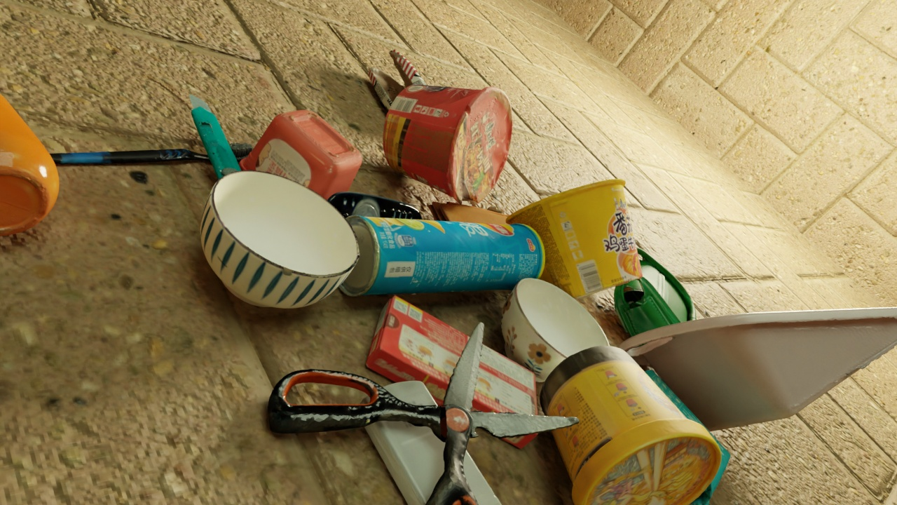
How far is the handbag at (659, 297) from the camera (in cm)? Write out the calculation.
Edge pixels: (638, 248), (659, 327)
True size parallel to the image plane ≈ 10.4 cm
Apparent size = √((659 - 638)² + (327 - 248)²) = 82 px
Focal length ≈ 640 px
Distance = focal length × true size / apparent size = 640 × 10.4 / 82 = 81.2 cm
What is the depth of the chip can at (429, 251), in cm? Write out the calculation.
Edge pixels: (359, 255), (544, 265)
True size parallel to the image plane ≈ 17.5 cm
Apparent size = √((544 - 359)² + (265 - 255)²) = 185 px
Distance = focal length × true size / apparent size = 640 × 17.5 / 185 = 60.5 cm
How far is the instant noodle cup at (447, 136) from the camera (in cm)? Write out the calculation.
Edge pixels: (382, 143), (510, 143)
True size parallel to the image plane ≈ 15.0 cm
Apparent size = 510 - 382 = 128 px
Distance = focal length × true size / apparent size = 640 × 15.0 / 128 = 75.0 cm
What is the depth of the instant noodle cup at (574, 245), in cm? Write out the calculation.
Edge pixels: (507, 222), (625, 184)
True size parallel to the image plane ≈ 13.7 cm
Apparent size = √((625 - 507)² + (222 - 184)²) = 124 px
Distance = focal length × true size / apparent size = 640 × 13.7 / 124 = 70.7 cm
